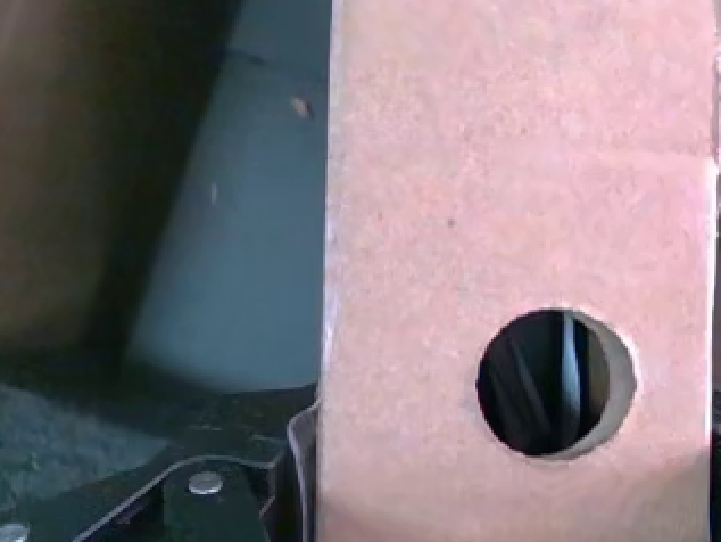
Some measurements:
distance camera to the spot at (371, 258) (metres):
0.125
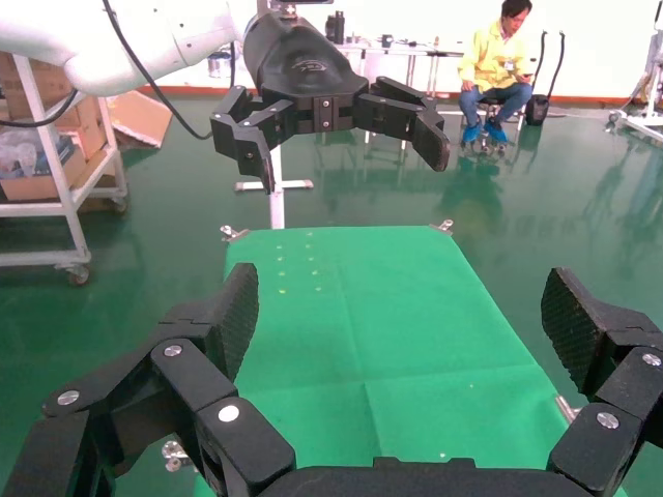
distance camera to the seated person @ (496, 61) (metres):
3.826
